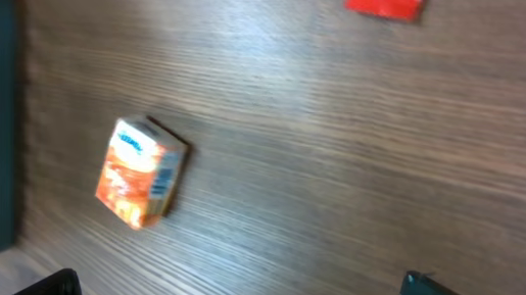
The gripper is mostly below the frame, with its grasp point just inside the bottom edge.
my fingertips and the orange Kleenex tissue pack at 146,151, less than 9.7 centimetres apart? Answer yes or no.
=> no
